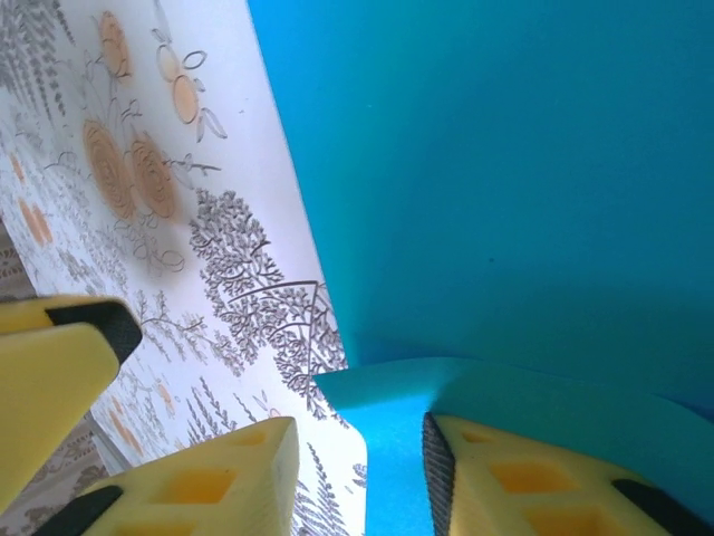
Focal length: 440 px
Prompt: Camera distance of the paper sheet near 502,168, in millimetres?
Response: Roughly 61 millimetres.

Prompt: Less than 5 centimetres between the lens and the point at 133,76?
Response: No.

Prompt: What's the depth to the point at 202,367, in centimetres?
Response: Roughly 18.2 centimetres.

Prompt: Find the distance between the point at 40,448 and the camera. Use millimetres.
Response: Roughly 92 millimetres.

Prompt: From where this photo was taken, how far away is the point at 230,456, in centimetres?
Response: Roughly 7.1 centimetres.

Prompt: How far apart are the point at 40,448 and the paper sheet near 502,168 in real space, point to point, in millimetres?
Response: Roughly 107 millimetres.

